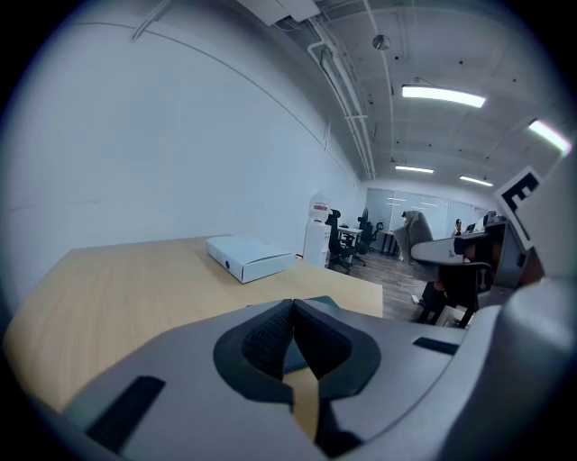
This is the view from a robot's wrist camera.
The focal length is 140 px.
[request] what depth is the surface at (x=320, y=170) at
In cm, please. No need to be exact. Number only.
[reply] 204
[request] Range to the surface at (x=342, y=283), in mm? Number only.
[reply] 454
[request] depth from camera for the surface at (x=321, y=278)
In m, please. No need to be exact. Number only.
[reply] 0.48
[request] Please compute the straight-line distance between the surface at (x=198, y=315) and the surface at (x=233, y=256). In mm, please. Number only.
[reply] 214
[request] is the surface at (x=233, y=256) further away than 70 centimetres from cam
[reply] No.
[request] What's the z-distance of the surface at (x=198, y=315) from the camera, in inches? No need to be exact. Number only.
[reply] 9
